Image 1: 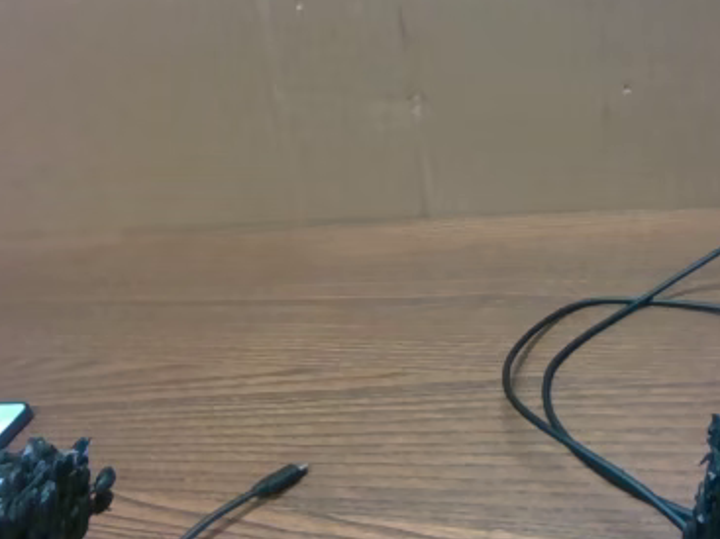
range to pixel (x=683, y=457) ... 32 cm
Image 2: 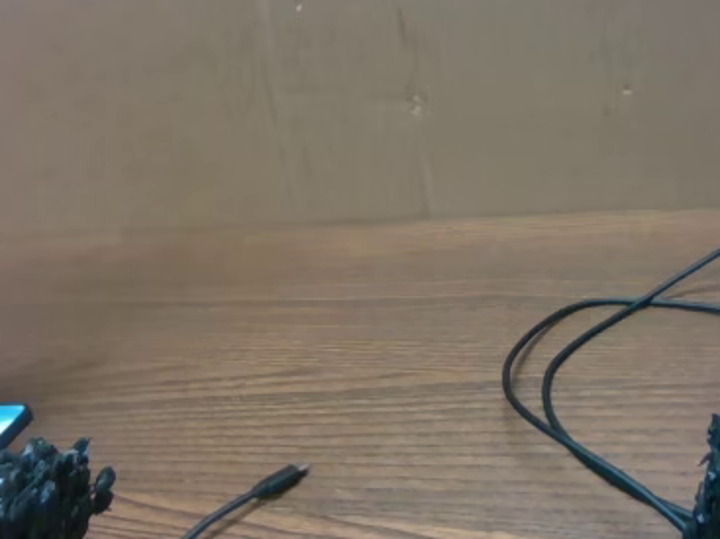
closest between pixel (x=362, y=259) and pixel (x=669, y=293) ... pixel (x=669, y=293)
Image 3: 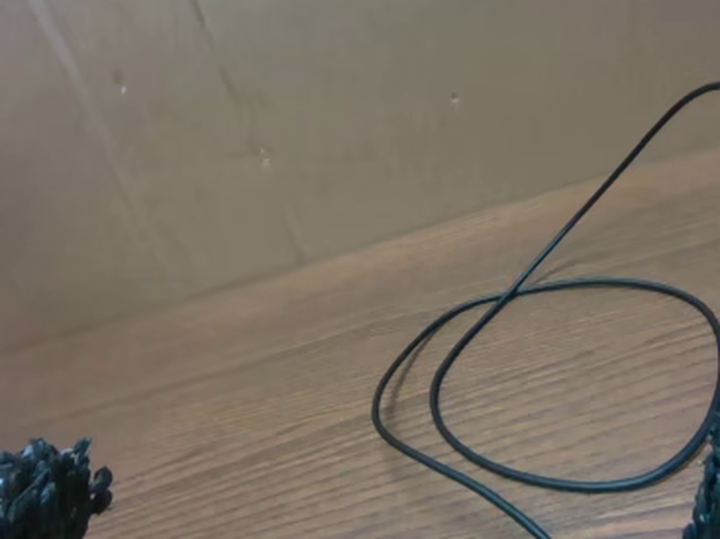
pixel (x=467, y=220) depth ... 62 cm
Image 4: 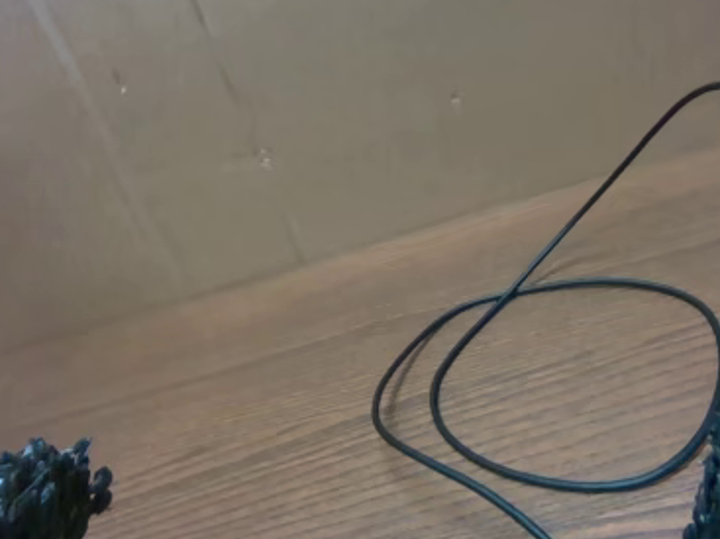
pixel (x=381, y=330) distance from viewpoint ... 50 cm
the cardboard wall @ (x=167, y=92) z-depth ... 60 cm
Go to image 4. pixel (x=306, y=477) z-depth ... 39 cm
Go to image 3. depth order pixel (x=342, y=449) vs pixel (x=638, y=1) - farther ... pixel (x=638, y=1)
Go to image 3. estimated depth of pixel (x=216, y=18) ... 57 cm
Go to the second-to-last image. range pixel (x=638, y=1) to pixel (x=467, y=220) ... 25 cm
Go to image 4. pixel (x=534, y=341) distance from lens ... 42 cm
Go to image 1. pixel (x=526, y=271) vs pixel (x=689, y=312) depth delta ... 9 cm
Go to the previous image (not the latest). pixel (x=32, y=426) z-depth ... 57 cm
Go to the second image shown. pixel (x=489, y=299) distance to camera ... 49 cm
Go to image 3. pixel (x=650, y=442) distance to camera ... 31 cm
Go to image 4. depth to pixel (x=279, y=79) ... 59 cm
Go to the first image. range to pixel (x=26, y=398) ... 49 cm
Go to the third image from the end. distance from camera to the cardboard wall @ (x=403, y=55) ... 59 cm
